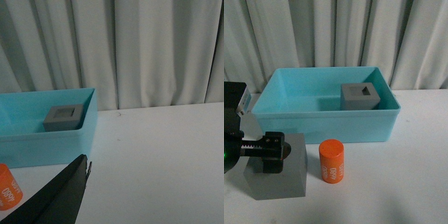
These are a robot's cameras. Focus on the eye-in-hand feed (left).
The cylinder at column 3, row 187, left of the hand or right of it? Tell me briefly.
Going by the photo, left.
How much does the wrist need to advance for the fingertips to be even with the cylinder at column 3, row 187 in inches? Tell me briefly.
Around 5.8 inches forward.
How far apart are the fingertips and the box at column 37, row 145 in inches? Tell me briefly.
15.7 inches away.
To get the cylinder at column 3, row 187 straight ahead of the gripper, up or down in its camera view? Answer in a sentence.
The gripper should go down.
